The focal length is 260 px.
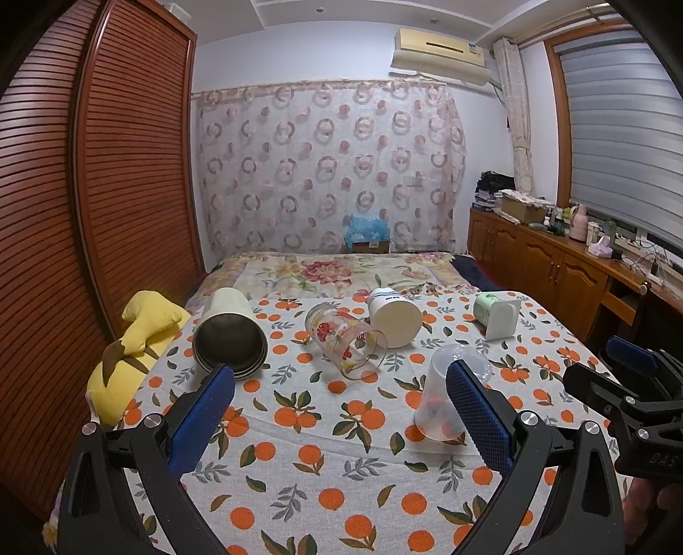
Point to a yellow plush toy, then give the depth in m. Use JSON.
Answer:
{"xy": [128, 367], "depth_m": 0.390}

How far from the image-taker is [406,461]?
196 mm

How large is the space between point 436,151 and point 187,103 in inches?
74.38

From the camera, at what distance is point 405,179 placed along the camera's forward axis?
2.031 metres

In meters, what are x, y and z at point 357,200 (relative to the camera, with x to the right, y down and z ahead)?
(0.141, -0.756, 2.118)

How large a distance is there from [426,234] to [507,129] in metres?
1.413

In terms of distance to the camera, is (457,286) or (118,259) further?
(457,286)

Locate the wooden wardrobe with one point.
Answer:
(107,192)

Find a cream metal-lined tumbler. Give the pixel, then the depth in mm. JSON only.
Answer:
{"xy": [231, 337], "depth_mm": 322}

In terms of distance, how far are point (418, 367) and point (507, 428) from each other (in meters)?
0.264

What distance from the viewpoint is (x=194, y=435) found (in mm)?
68

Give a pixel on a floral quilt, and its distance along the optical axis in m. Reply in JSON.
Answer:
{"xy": [342, 273], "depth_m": 1.324}

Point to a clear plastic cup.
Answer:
(444, 397)

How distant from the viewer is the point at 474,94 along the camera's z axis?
166.6 cm

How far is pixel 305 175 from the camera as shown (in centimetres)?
199.7

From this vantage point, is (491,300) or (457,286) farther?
(457,286)

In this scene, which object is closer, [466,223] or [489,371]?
[489,371]

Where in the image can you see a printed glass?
(346,342)

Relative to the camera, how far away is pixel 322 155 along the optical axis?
1938mm

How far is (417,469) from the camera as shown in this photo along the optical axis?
7.36 inches

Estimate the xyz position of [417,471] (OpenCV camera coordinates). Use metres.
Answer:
(0.068, 0.160, 0.185)

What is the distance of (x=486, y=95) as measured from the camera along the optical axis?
166.3 cm

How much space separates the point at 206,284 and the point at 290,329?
85.6 cm
